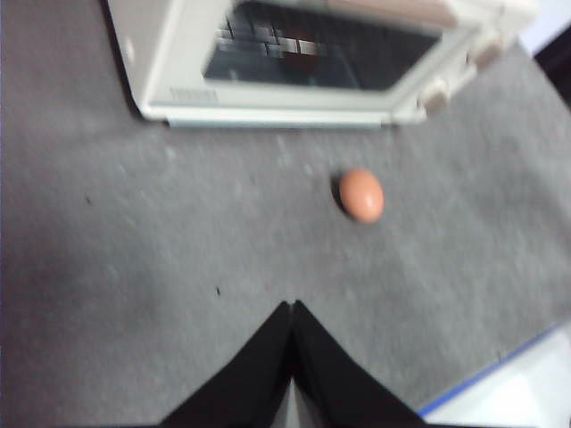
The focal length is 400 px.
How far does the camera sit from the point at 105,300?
29.0cm

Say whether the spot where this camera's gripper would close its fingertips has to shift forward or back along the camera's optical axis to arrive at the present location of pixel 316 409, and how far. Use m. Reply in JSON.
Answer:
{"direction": "back", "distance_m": 0.047}

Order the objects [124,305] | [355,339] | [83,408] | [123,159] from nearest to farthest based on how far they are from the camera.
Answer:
[83,408] < [124,305] < [123,159] < [355,339]

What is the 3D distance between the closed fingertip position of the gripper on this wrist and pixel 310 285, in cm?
25.7

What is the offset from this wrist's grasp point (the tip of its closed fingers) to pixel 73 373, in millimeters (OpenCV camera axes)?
(-142, 73, 139)

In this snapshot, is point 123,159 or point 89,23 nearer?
point 123,159

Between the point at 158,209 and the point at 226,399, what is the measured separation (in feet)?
0.943

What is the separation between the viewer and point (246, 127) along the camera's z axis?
0.431m

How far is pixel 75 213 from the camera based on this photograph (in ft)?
1.007

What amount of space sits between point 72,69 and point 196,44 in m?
0.145

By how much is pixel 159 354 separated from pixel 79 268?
0.084 metres

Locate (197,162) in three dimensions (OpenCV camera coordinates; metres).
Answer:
(-0.089, -0.049, 0.380)

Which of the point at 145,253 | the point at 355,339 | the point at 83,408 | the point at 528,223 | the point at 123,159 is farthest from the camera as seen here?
the point at 528,223

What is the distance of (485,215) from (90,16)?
0.532 metres

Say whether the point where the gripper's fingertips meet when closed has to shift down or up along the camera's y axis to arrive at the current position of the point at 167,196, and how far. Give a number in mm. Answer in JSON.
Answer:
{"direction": "up", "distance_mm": 45}

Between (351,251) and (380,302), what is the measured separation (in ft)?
0.191

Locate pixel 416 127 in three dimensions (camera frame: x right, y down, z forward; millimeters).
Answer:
(178, -125, 584)

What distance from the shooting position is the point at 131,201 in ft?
1.090

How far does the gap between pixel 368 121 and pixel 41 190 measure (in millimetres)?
349

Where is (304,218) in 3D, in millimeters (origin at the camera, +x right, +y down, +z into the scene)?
(13, 4, 410)

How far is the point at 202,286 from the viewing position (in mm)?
328

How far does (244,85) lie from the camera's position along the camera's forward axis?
356mm

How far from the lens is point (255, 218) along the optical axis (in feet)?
1.252

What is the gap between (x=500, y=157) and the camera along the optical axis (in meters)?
0.660

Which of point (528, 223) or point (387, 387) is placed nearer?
point (387, 387)

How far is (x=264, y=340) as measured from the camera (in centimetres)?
9.5

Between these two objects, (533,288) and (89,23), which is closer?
(89,23)
